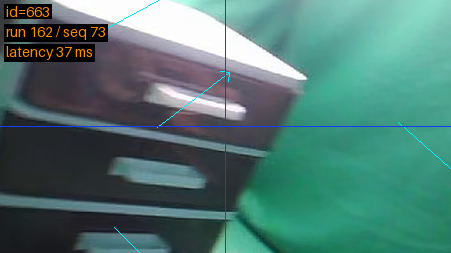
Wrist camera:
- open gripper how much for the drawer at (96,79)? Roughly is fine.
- Side to side, the width of the drawer at (96,79) is about 78mm.
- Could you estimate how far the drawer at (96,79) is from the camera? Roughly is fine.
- The drawer at (96,79) lies at roughly 567mm from the camera.
